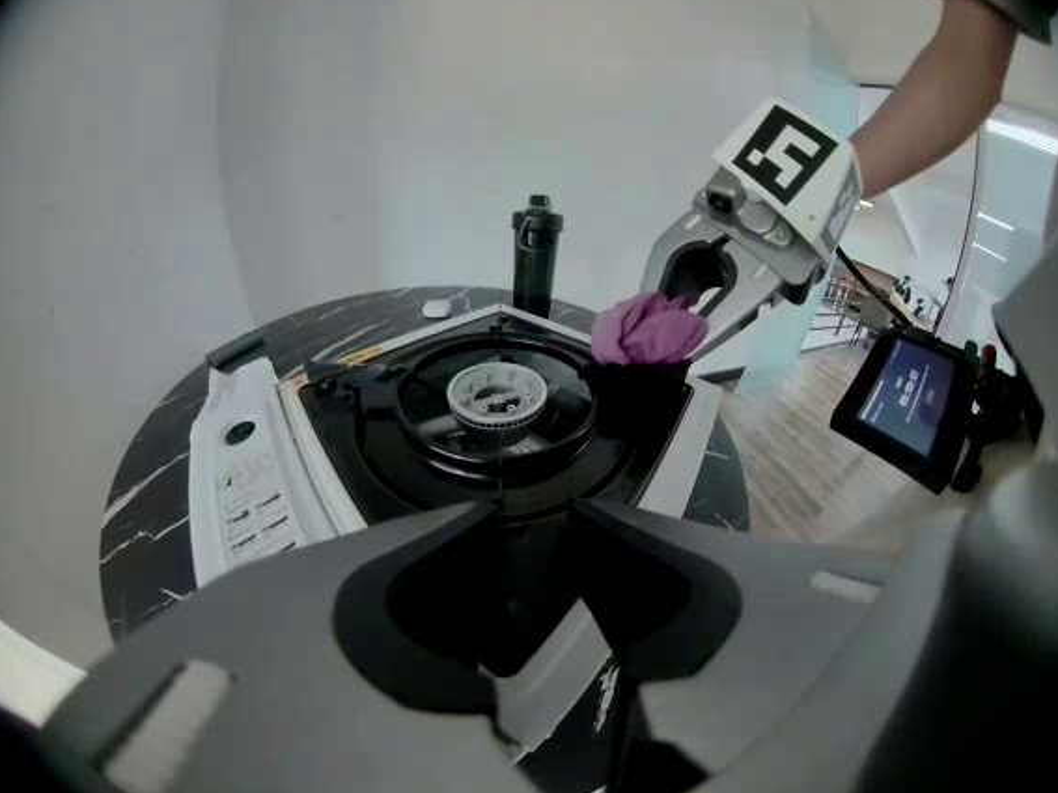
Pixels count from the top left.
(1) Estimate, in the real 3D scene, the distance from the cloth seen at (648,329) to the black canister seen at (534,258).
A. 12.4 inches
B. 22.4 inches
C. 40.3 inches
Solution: A
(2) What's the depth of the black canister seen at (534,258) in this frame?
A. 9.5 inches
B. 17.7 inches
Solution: B
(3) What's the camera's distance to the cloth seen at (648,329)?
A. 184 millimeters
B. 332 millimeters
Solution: A
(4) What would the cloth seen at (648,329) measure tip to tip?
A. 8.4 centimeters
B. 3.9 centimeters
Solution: A
